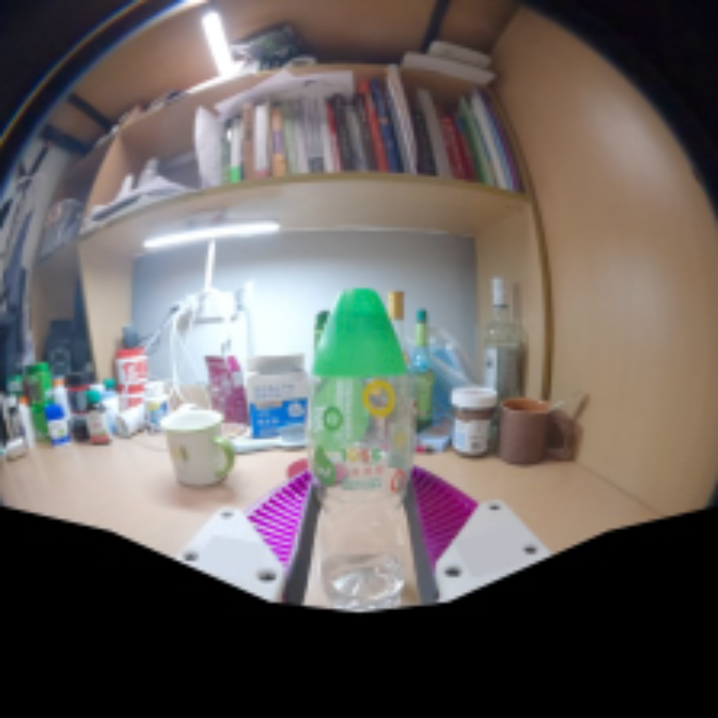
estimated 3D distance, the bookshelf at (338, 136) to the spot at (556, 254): 45.7 cm
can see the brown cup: yes
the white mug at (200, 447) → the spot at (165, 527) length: 12.7 cm
